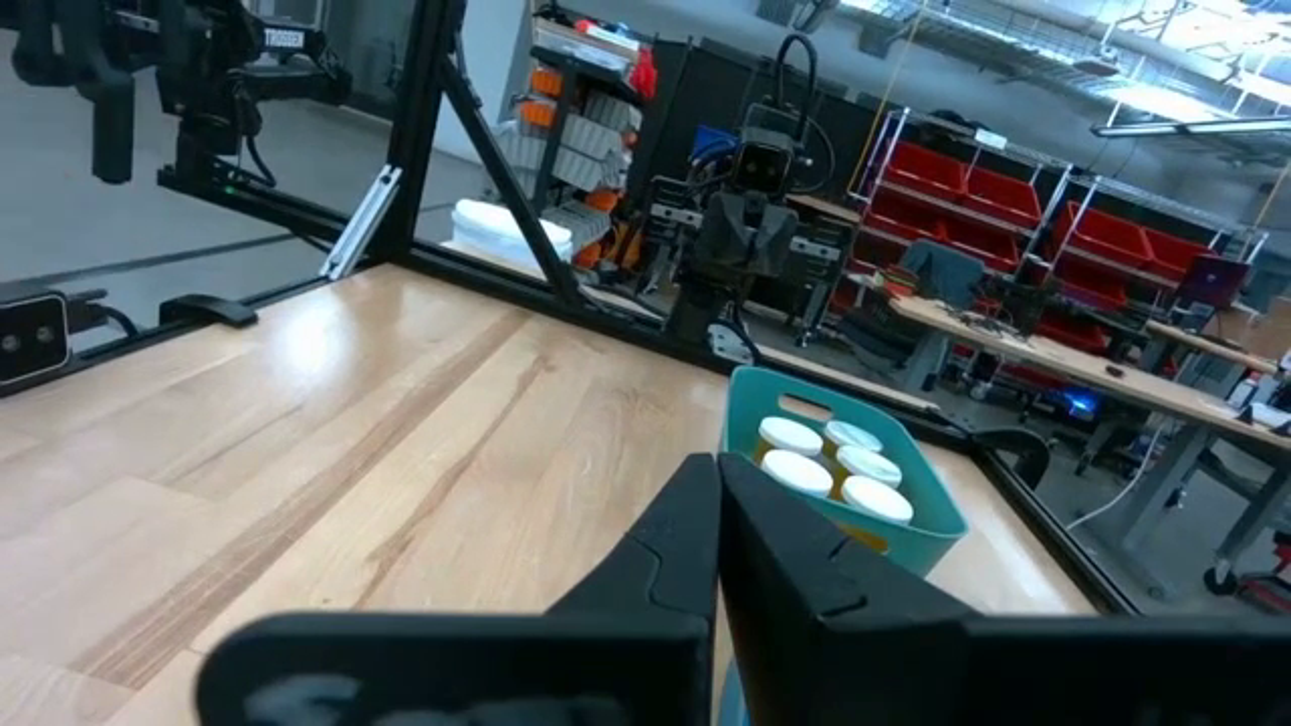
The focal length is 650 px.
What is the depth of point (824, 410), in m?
0.558
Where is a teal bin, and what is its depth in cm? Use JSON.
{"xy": [916, 543], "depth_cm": 35.9}
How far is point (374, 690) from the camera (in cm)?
3.5
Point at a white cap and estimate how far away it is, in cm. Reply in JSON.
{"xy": [809, 472], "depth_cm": 40.8}
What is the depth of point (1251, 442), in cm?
239.0
